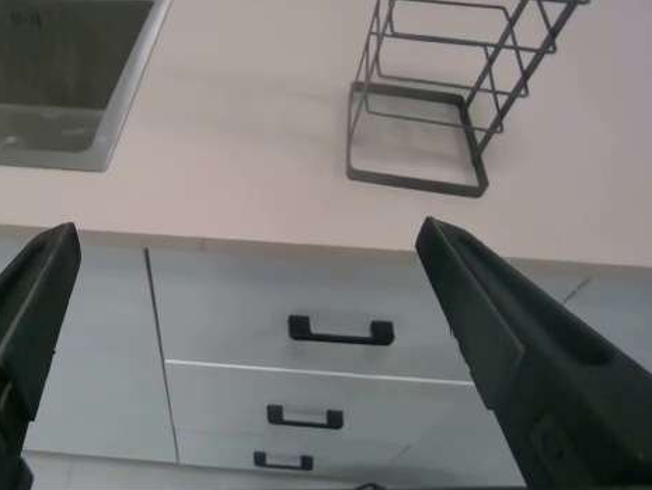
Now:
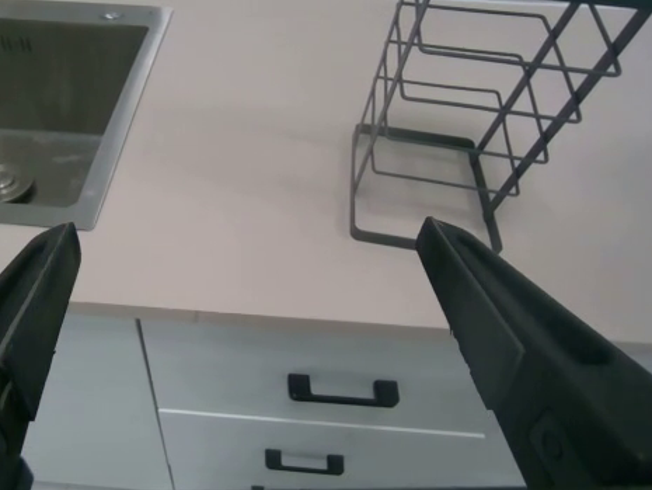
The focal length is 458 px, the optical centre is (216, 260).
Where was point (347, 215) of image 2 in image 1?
[342, 159]
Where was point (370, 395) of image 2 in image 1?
[367, 334]
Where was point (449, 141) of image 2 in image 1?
[438, 94]
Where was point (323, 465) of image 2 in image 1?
[323, 420]
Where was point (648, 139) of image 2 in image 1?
[626, 91]
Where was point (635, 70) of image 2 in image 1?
[616, 33]
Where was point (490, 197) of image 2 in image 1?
[476, 138]
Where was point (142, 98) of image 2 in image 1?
[147, 60]
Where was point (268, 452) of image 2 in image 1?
[270, 408]
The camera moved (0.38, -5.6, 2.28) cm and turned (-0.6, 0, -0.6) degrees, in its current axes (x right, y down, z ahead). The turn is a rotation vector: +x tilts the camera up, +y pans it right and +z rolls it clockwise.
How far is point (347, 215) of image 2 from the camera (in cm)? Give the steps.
Same point in image 1: (342, 159)
Lens distortion: small
With the camera's turn undone = (342, 159) rotated by (0.6, 0, 0.6) degrees = (343, 155)
Shift in y = 155 - 215 = -60 px
Pixels from centre = 155 - 260 = -105 px
Depth = (focal length * move down - pixels from centre * move ahead) / shift = (458 * (-5.6) - (-105) * 2.28) / (-60) = (-2564.8 - (-239.4)) / (-60) = -2325.4 / (-60) = 38.8 cm
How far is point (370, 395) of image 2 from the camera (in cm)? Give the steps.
Same point in image 1: (367, 334)
Lens distortion: small
With the camera's turn undone = (367, 334) rotated by (0.6, 0, 0.6) degrees = (366, 331)
Shift in y = 331 - 395 = -64 px
Pixels from centre = 331 - 260 = 71 px
Depth = (focal length * move down - pixels from centre * move ahead) / shift = (458 * (-5.6) - 71 * 2.28) / (-64) = (-2564.8 - 161.88) / (-64) = -2726.68 / (-64) = 42.6 cm
